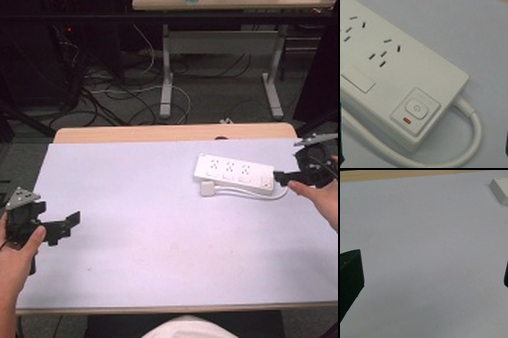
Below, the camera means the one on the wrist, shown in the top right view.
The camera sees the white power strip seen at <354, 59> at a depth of 10 in.
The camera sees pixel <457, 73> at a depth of 10 in.
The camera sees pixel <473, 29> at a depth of 13 in.
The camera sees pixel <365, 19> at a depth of 11 in.
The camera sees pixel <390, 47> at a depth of 10 in.
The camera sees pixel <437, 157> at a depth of 9 in.
